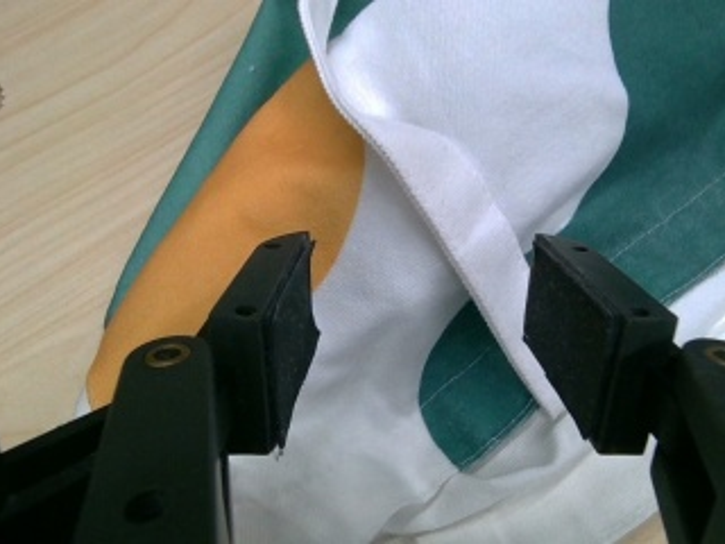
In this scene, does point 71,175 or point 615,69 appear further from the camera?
point 71,175

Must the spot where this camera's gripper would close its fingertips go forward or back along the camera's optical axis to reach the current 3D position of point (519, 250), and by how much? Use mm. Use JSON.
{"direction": "forward", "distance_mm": 36}

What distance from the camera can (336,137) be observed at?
153mm

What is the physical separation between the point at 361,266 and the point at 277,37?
10.2 cm

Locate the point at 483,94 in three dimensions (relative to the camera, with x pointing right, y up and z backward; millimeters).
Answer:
(37, 54, -146)

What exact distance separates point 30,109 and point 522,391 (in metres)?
0.24

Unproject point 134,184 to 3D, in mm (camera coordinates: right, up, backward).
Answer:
(-99, 38, -219)

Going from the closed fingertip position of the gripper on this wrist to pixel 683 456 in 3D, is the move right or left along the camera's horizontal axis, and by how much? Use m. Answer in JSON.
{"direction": "right", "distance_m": 0.029}

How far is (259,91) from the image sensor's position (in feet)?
0.63

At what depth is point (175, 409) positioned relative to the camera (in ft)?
0.21

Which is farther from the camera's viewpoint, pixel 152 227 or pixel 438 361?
pixel 152 227

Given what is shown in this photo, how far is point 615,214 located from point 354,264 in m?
0.10

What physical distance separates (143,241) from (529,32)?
6.18 inches

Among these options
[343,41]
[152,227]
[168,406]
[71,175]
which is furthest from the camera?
[71,175]

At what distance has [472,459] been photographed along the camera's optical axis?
0.15 meters

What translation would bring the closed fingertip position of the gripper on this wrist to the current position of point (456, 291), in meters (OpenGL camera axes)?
(0.014, 0.001, -0.040)

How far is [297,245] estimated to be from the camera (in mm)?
105

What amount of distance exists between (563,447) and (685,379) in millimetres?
91

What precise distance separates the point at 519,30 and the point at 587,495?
14.3 centimetres

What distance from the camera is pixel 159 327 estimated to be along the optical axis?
141 millimetres

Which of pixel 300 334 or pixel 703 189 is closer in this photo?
pixel 300 334

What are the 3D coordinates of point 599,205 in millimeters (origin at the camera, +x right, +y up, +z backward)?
(84, 24, -168)

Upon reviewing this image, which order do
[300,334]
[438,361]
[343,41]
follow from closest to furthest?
[300,334] → [343,41] → [438,361]

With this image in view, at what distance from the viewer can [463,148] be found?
0.15 meters

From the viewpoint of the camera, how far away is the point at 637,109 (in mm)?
161

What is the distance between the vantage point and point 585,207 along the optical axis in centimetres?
16.7

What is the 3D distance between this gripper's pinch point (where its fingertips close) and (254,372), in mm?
48
